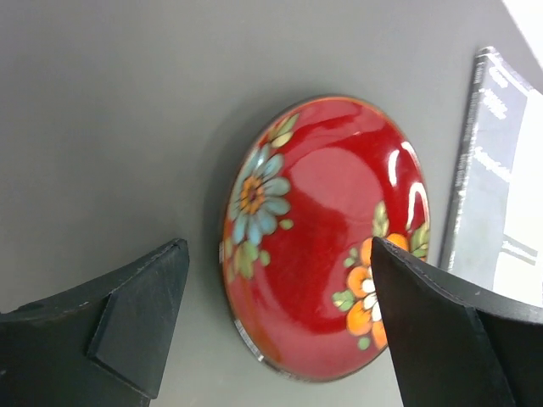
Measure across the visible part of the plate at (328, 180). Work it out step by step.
Physical size ≈ 15.3 cm
Edge pixels: (265, 362), (379, 109)
Size in the image = √((379 − 265)² + (362 − 109)²) = 277 px
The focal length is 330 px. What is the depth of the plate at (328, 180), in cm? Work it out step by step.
Depth = focal length × physical size ÷ size in the image = 330 × 15.3 ÷ 277 = 18.2 cm
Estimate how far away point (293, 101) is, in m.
0.185
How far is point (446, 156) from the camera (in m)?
0.272
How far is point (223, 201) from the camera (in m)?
0.163
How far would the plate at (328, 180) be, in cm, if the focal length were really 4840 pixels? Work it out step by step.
Depth = focal length × physical size ÷ size in the image = 4840 × 15.3 ÷ 277 = 267.3 cm
